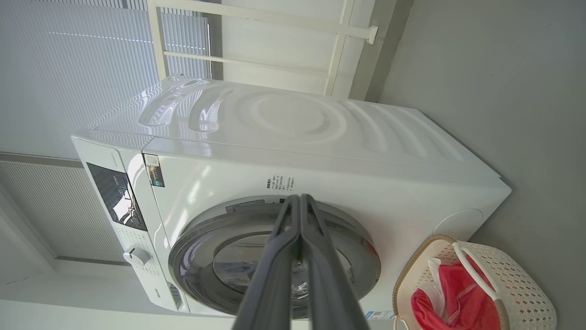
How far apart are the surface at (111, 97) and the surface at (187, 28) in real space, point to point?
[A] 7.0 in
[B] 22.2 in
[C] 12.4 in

[B]

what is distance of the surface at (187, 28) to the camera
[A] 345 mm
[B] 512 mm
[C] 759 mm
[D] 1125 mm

[D]

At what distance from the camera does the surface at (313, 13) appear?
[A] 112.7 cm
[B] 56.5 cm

[A]

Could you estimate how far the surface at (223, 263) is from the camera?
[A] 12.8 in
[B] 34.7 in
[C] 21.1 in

[C]

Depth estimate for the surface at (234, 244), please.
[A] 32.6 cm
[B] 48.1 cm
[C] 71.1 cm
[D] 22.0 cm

[B]

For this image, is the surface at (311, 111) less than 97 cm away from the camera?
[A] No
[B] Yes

[B]

